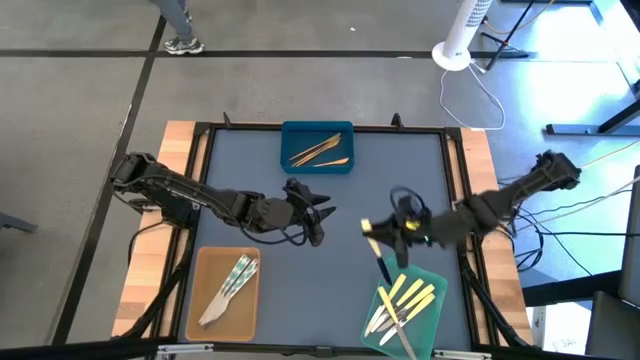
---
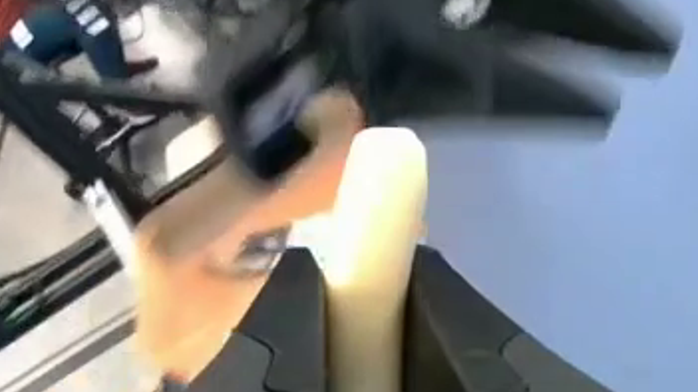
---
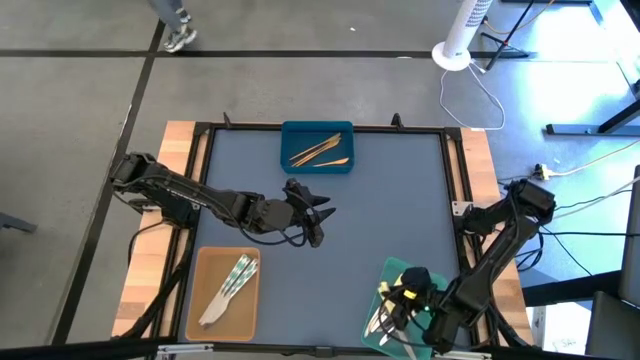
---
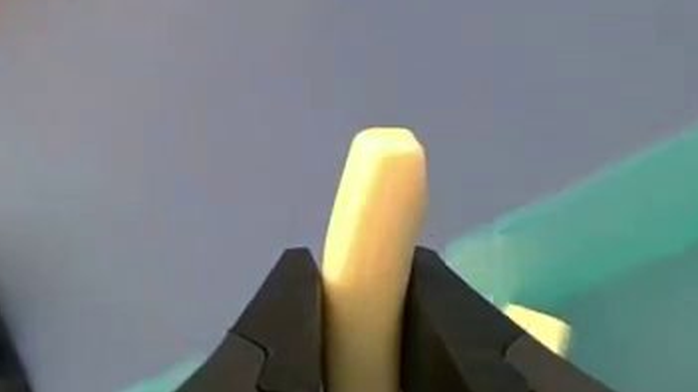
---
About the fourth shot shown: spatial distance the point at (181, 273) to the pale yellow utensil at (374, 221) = 186 millimeters.
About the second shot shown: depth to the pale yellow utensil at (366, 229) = 89 millimeters.
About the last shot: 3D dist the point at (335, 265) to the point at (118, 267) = 207 millimeters.
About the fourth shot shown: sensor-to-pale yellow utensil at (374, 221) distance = 86 millimeters.
